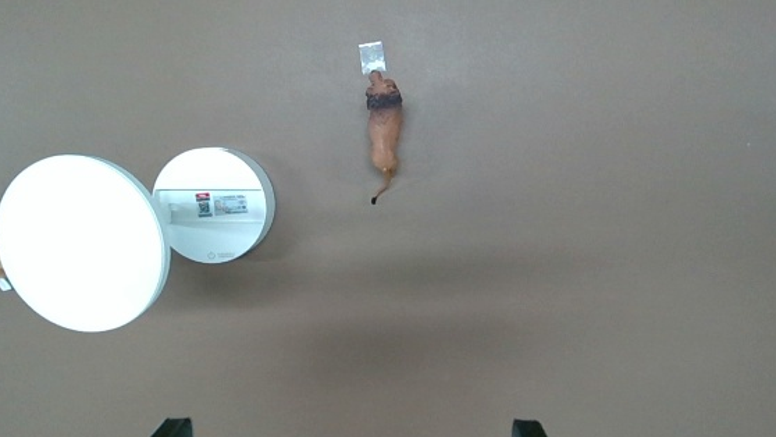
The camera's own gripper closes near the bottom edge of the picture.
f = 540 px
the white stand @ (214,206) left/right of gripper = Left
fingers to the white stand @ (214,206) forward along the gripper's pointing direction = 15.4 inches
